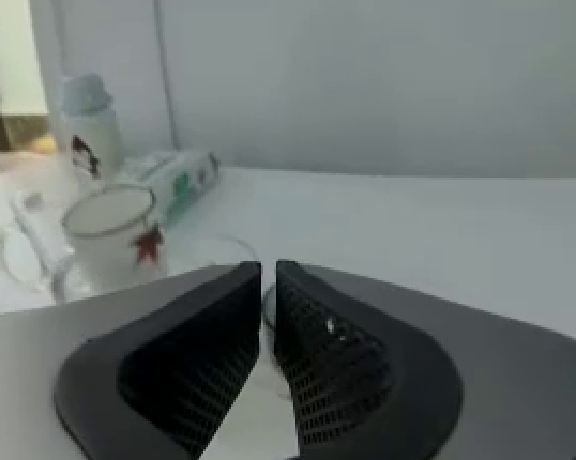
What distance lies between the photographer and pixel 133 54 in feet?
1.837

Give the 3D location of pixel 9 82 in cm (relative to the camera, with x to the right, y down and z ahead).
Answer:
(-128.9, -57.0, 108.0)

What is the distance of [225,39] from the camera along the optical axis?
1.668ft

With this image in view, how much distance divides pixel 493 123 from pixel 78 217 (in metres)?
0.616

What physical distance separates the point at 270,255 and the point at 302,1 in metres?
0.413

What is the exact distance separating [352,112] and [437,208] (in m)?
0.251

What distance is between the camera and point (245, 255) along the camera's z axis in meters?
0.346

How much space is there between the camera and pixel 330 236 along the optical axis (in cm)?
36.3

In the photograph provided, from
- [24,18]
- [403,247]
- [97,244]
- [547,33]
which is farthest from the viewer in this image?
[24,18]

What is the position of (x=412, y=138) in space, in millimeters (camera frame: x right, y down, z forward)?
(223, -152, 546)

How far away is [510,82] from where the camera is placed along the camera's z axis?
0.457 m

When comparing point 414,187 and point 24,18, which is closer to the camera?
point 414,187

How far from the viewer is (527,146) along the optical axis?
1.686ft

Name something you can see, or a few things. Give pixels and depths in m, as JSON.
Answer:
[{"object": "white mug", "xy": [118, 230], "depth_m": 0.218}]

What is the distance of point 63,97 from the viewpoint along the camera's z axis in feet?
1.236

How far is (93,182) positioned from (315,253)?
33.9 cm

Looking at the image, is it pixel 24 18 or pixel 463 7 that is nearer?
pixel 463 7

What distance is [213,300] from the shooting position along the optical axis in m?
0.091
